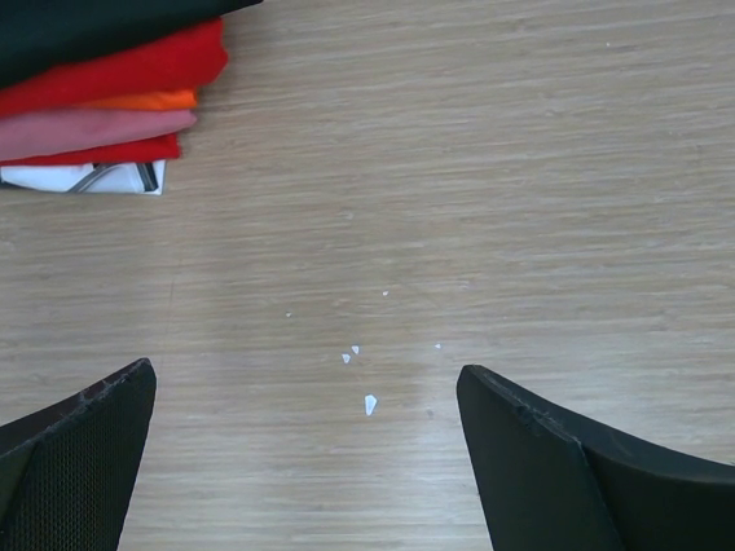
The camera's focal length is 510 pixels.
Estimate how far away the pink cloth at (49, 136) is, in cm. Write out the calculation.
Physical span: about 3.3 cm
Edges: (46, 111), (52, 152)
Apparent span = sqrt((52 - 46)^2 + (152 - 111)^2) = 41 px
Depth = focal length * physical span / apparent span = 510 * 3.3 / 41 = 41.0 cm
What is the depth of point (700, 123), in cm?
39.9
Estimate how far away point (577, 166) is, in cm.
40.7
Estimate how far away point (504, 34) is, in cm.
42.7
